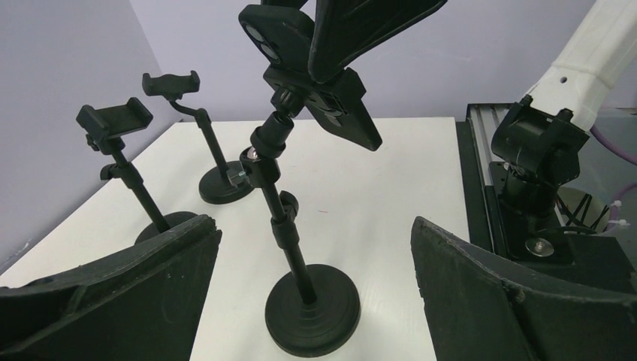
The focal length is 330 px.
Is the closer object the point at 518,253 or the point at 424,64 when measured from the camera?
the point at 518,253

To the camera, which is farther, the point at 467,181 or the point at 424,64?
the point at 424,64

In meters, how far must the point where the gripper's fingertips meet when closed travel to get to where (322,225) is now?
0.346

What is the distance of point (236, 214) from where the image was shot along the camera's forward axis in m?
0.540

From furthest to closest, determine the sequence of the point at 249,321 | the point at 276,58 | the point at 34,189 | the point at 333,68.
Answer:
1. the point at 34,189
2. the point at 249,321
3. the point at 276,58
4. the point at 333,68

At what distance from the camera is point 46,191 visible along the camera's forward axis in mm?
586

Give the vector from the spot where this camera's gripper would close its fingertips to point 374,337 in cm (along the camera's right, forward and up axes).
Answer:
(6.0, 20.0, -14.8)

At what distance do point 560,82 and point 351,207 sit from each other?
0.306 m

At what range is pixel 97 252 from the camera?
0.522 metres

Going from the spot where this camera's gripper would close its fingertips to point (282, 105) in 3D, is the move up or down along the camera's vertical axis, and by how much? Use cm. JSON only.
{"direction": "up", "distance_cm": 7.4}

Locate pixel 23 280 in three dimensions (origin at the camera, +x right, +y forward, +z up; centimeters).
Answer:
(-46.0, 49.5, -14.7)

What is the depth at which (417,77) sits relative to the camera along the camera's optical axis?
68.5 cm

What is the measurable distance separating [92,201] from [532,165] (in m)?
0.740

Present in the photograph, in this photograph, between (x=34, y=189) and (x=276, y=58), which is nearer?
(x=276, y=58)

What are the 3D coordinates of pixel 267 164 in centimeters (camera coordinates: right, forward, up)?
(-4.2, 24.8, 1.5)

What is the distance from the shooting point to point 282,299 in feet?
1.273

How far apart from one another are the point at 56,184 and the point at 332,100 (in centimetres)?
62.8

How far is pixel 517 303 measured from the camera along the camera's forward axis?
6.5cm

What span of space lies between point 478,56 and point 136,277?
2.313 feet

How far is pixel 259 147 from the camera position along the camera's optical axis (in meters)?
0.239

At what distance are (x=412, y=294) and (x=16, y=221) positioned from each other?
2.125ft

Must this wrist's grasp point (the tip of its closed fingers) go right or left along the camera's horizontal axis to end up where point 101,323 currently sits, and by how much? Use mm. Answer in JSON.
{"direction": "left", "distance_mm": 46}

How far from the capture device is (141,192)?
0.443 metres

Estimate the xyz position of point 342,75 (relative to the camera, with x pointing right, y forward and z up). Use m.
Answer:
(0.014, 0.223, 0.074)

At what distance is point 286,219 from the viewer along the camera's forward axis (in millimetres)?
298

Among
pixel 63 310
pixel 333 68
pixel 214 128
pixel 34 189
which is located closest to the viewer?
pixel 63 310

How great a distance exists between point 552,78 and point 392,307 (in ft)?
1.020
